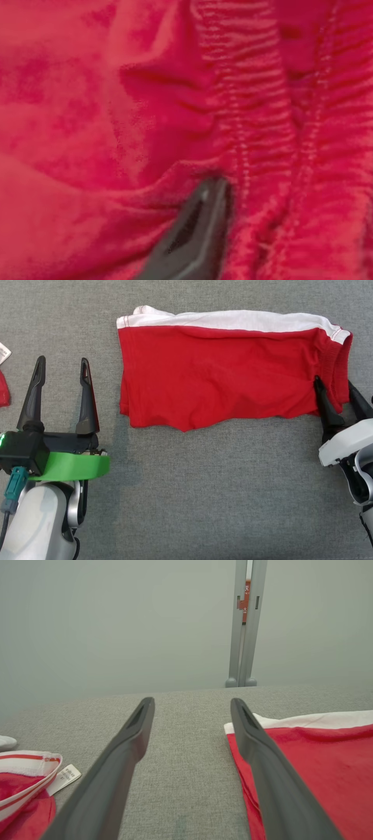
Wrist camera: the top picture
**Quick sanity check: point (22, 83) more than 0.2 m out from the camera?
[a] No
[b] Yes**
a

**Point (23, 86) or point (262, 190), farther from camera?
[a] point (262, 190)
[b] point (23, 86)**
b

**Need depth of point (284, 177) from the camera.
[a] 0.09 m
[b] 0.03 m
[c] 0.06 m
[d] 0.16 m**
a

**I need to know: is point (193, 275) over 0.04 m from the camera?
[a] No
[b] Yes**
b

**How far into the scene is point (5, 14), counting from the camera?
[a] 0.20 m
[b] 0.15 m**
b

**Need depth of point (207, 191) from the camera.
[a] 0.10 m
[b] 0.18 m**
a

